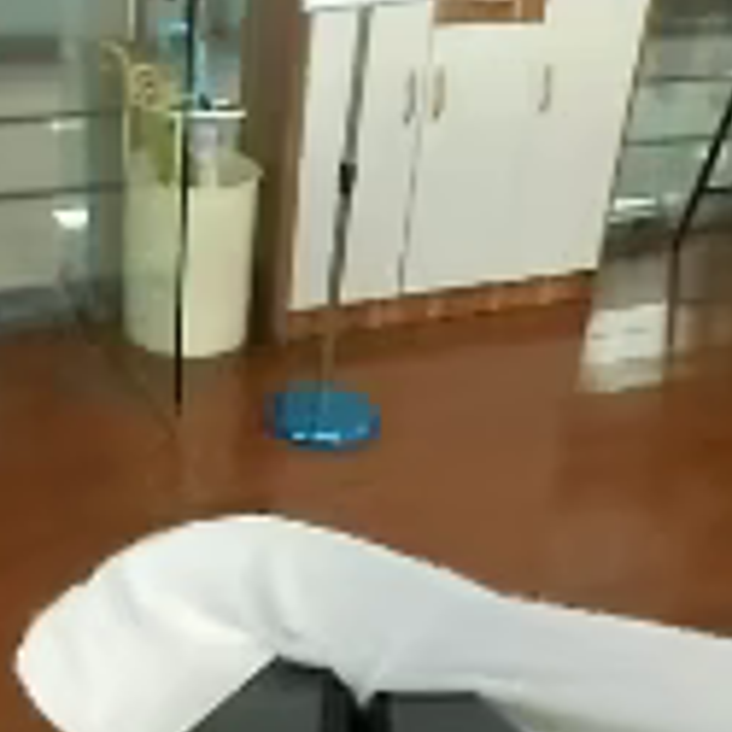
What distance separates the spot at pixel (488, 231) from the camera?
Around 3247 millimeters.
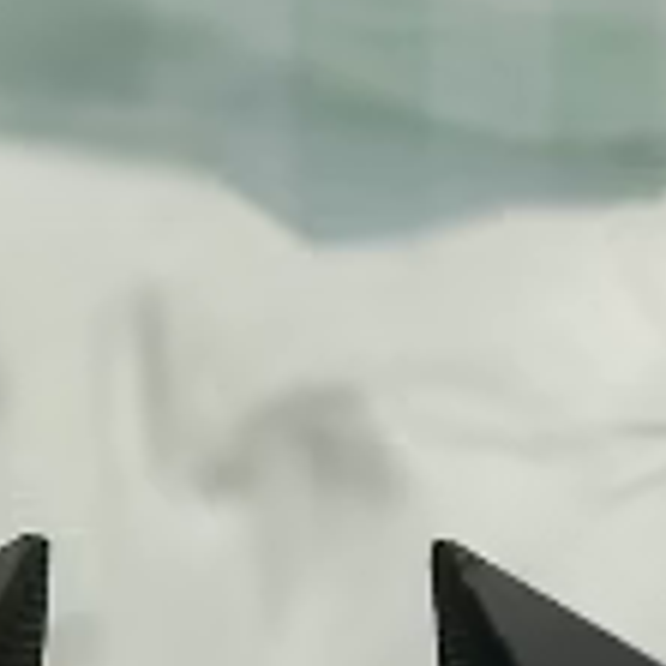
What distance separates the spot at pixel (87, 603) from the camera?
Around 320 millimeters.
